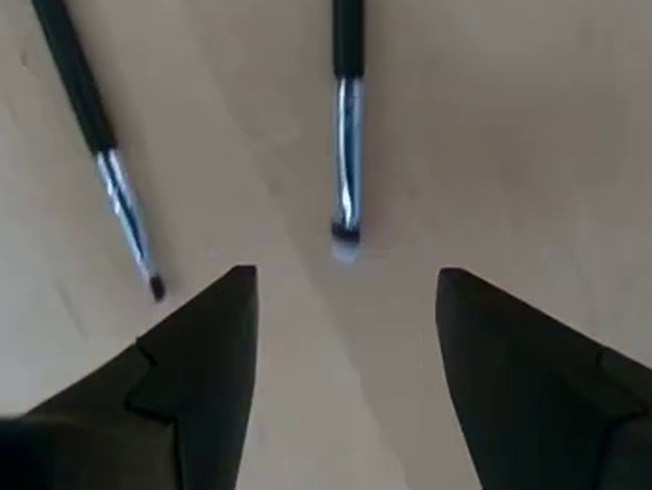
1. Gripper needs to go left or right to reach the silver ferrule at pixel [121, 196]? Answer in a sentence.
With the gripper as reference, the silver ferrule at pixel [121, 196] sits to the left.
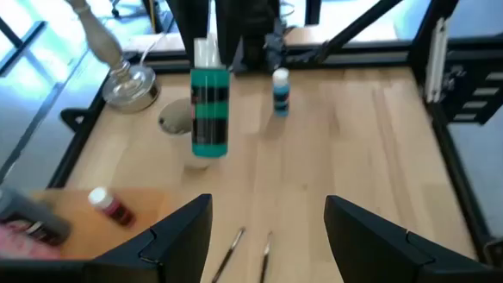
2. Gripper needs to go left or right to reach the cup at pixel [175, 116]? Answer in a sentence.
With the gripper as reference, the cup at pixel [175, 116] sits to the left.
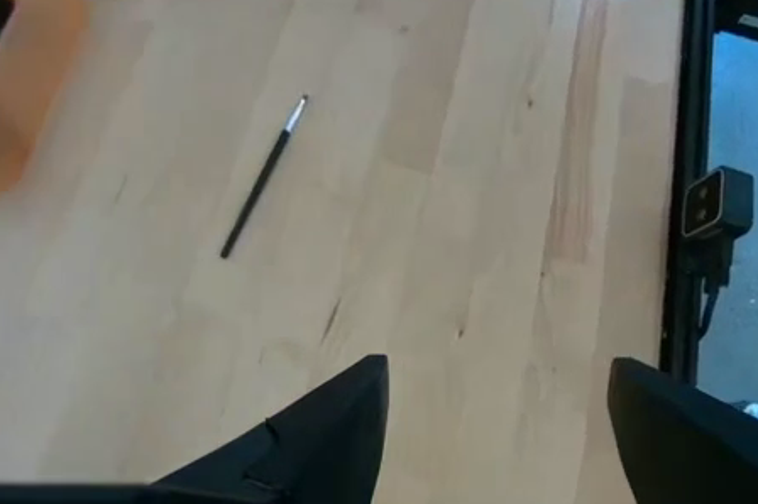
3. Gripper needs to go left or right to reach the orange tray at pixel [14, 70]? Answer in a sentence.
With the gripper as reference, the orange tray at pixel [14, 70] sits to the left.
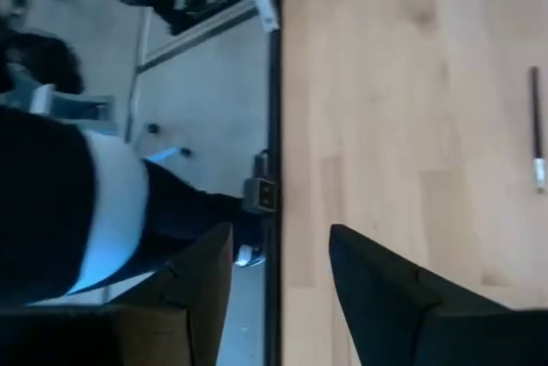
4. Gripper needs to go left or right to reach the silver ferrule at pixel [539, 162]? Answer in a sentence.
With the gripper as reference, the silver ferrule at pixel [539, 162] sits to the right.
